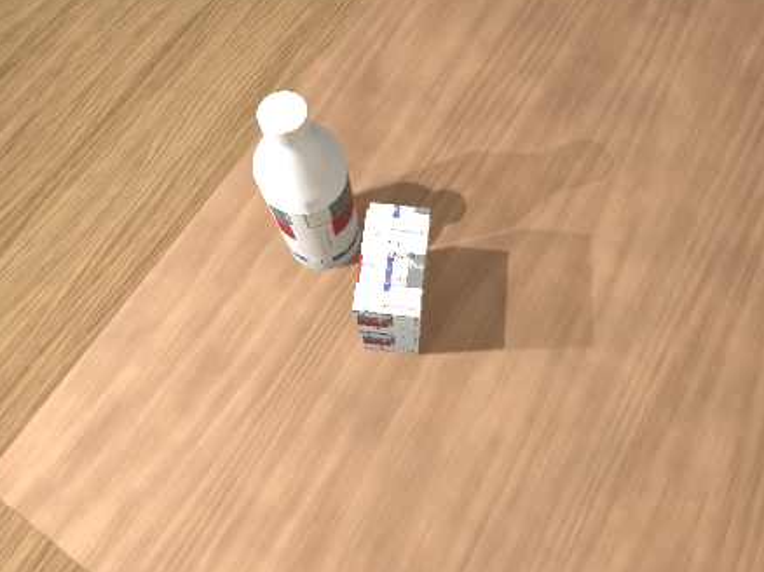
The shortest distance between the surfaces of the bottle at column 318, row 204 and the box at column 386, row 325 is 2.1 centimeters.
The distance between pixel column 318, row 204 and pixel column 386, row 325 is 9.4 centimeters.
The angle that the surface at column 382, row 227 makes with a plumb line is 90°.
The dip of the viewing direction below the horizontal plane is 70°.
